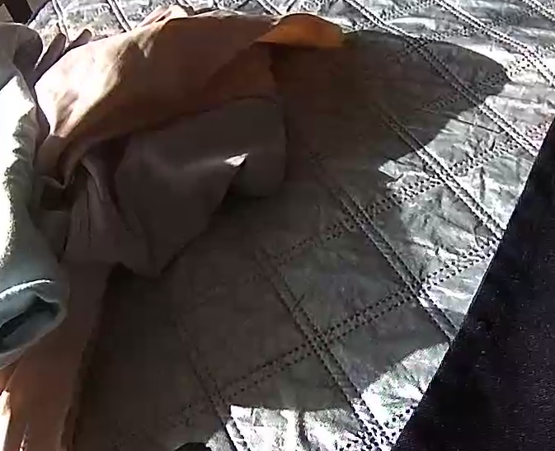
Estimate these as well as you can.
Give the pixel coordinates of a quilted grey bed cover.
(334, 255)

Tell me how far into the scene point (231, 332) sits, measured from the camera.
~27.6 centimeters

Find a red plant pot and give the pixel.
I can't answer that: there isn't a red plant pot in the photo.

How distant is point (361, 225) from point (135, 92)?
~13.5 centimeters

